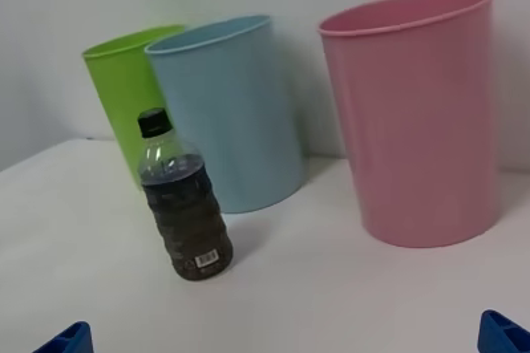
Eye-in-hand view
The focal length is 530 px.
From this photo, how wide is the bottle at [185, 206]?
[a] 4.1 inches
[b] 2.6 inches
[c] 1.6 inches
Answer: [b]
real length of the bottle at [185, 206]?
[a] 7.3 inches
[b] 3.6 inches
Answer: [a]
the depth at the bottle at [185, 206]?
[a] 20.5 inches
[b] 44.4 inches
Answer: [a]
